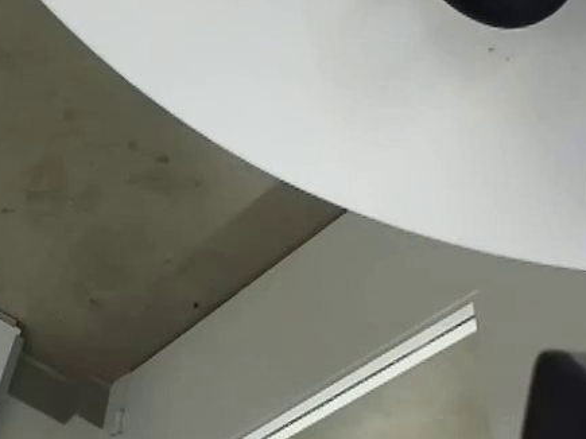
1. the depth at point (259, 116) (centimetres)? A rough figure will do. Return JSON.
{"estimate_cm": 57}
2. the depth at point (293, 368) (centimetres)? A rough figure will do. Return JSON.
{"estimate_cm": 150}
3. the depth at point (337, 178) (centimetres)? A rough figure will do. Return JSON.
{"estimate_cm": 60}
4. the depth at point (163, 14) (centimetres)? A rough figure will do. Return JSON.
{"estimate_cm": 52}
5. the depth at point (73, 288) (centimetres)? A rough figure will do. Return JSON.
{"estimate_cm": 181}
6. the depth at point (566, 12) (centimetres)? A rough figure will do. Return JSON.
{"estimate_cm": 53}
